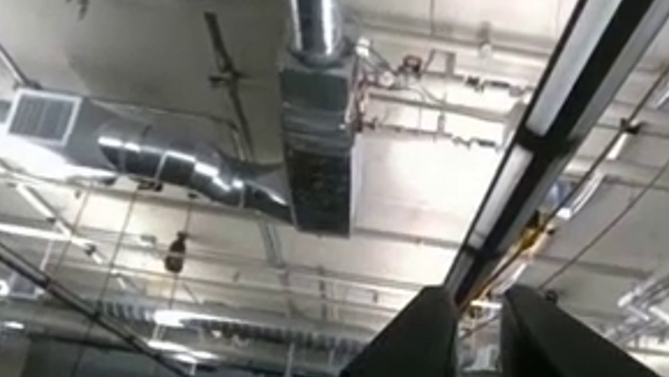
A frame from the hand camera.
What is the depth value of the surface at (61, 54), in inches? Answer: 147.8 in
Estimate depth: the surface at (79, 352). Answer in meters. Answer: 6.111 m
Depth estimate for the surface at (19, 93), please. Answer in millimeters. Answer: 3918 mm
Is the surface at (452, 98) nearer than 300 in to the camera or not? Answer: yes
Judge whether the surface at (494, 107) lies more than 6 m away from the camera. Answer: no
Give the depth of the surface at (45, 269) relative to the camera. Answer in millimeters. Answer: 6086 mm
